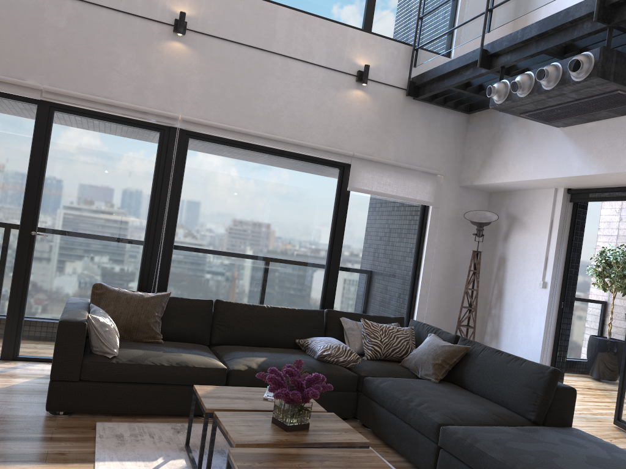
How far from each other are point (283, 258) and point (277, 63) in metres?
1.76

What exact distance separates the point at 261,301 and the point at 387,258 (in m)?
1.36

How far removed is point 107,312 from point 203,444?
151 centimetres

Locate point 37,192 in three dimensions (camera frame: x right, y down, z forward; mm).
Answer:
(-2164, -395, 4259)

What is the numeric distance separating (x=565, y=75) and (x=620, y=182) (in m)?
1.24

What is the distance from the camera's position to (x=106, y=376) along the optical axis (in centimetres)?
328

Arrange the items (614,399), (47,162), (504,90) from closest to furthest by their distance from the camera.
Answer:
(504,90)
(47,162)
(614,399)

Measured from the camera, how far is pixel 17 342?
4256mm

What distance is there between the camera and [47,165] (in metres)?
4.29

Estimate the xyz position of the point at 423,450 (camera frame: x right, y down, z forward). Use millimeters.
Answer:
(634, 1190, 3096)

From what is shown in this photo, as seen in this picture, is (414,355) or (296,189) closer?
(414,355)

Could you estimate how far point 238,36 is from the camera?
4704 millimetres

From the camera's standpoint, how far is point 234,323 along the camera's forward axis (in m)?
4.26

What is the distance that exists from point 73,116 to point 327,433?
3.29 m

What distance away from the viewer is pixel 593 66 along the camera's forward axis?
3.30m

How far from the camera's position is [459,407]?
3.28 metres

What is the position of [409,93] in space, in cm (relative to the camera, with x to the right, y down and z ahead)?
(94, -146, 527)

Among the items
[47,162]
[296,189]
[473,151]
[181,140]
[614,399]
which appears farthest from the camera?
[614,399]

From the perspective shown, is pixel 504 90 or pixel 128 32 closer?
pixel 504 90

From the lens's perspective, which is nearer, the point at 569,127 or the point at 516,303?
the point at 569,127

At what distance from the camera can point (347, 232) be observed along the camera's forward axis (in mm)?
5258

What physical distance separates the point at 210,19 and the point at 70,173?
68.7 inches

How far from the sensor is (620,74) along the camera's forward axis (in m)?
3.32
